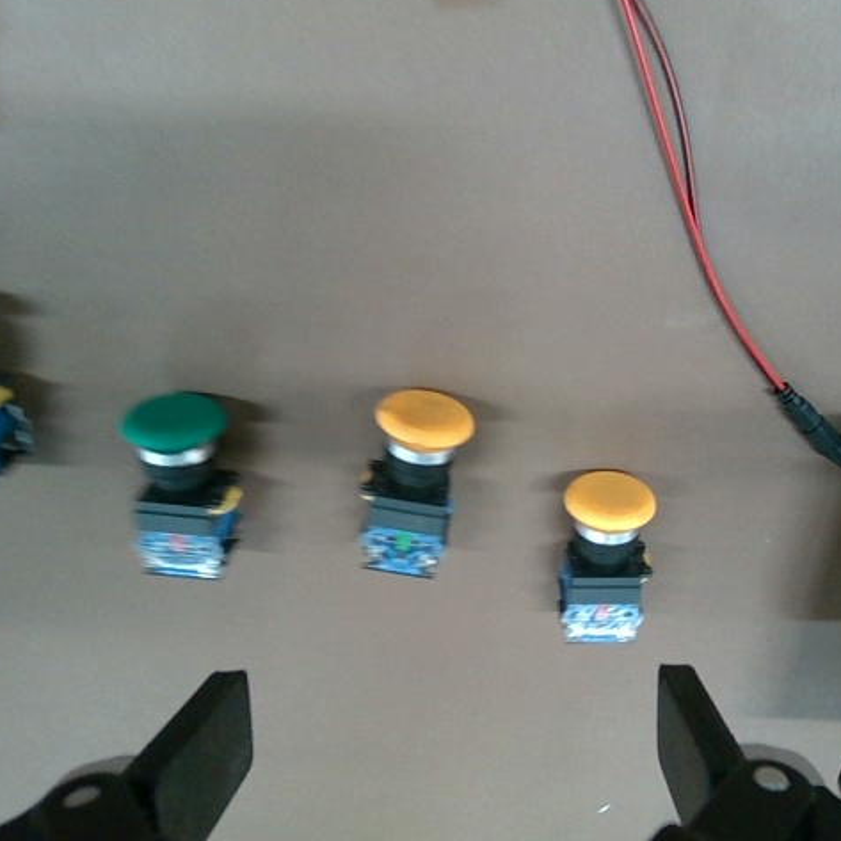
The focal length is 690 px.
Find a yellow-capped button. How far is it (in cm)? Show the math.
Location: (427, 422)
Edge pixels: (377, 421), (473, 421)
Apparent size = 473 - 377 = 96 px
True size: about 3.9 cm
Depth = focal length * true size / apparent size = 690 * 3.9 / 96 = 28.0 cm
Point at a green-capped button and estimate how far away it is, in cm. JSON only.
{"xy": [173, 422], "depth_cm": 27.8}
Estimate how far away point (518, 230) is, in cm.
26.5
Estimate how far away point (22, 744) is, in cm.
38.8
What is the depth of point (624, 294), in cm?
27.7
